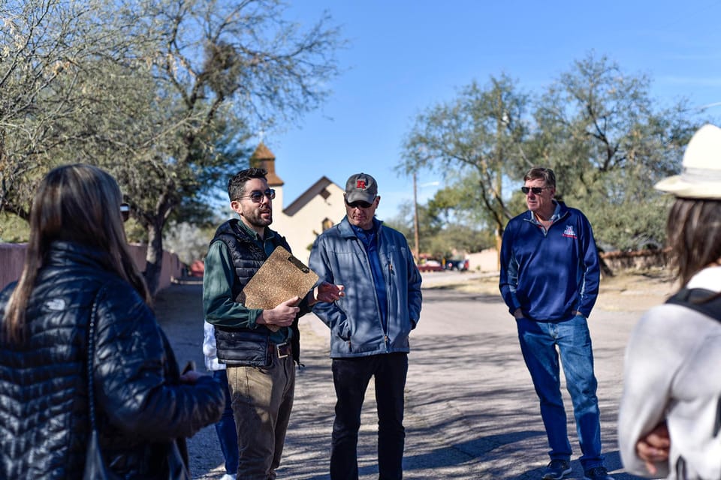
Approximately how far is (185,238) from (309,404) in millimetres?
65760

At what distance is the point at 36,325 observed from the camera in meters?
2.24

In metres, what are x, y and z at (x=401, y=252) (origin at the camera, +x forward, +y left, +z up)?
(4.84, -0.28, -0.08)

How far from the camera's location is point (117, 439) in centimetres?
230

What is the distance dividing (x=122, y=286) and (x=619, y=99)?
30.0 metres

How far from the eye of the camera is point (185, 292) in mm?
31281

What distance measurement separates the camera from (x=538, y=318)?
208 inches

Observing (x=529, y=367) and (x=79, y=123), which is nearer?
(x=529, y=367)

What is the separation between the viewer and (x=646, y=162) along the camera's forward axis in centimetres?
2958

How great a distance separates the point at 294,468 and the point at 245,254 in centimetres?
215

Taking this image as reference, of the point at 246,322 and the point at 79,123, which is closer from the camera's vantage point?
the point at 246,322

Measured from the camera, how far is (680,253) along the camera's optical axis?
209 cm

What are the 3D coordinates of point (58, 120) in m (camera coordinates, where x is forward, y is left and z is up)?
(11.12, 4.68, 1.86)

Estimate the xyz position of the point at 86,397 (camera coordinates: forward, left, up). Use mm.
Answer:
(2240, 856, -492)

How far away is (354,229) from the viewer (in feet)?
15.9

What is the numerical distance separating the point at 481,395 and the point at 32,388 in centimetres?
648

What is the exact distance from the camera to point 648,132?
95.2 ft

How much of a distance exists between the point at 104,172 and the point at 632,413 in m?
1.84

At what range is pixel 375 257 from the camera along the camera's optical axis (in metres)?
4.79

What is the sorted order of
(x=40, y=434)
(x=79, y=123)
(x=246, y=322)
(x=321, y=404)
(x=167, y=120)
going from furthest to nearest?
(x=167, y=120)
(x=79, y=123)
(x=321, y=404)
(x=246, y=322)
(x=40, y=434)

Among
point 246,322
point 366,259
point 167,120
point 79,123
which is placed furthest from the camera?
point 167,120

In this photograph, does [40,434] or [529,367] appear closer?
[40,434]

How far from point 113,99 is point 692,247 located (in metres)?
11.4
